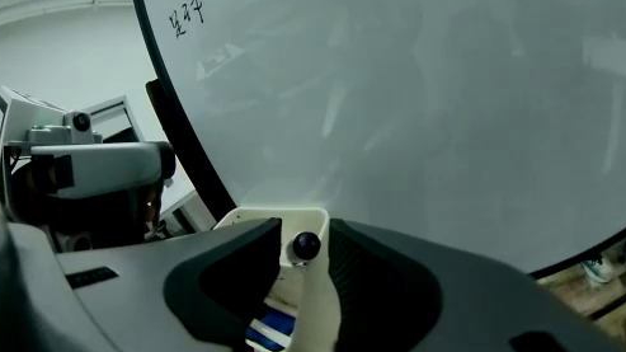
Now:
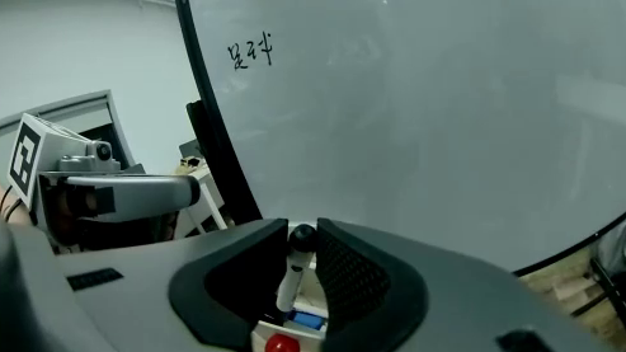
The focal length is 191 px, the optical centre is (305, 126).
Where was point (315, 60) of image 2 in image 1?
[242, 2]
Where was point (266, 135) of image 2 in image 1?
[212, 105]
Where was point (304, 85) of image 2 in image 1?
[236, 36]
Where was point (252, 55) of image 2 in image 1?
[187, 17]
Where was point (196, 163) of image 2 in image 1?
hidden
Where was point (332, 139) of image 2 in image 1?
[276, 98]
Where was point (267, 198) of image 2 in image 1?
[231, 181]
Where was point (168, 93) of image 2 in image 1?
hidden
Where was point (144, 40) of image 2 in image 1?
hidden
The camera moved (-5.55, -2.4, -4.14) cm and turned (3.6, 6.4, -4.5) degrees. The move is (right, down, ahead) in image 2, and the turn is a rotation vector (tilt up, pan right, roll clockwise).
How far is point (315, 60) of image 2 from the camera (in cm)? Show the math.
In image 1: (242, 2)
Lens distortion: too large to triangulate
Depth by eye ≈ 15.1 cm
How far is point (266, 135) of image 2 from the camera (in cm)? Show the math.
In image 1: (212, 105)
Lens distortion: small
Without the rotation = (212, 105) rotated by (-3.6, -6.4, 4.5) degrees = (186, 108)
Shift in x = 186 - 266 = -80 px
Pixels from centre = 186 - 305 = -119 px
Depth = (focal length · move right - pixels from centre · move ahead) / shift = (191 · (-5.55) - (-119) · (-4.14)) / (-80) = (-1060.05 - 492.66) / (-80) = -1552.71 / (-80) = 19.4 cm
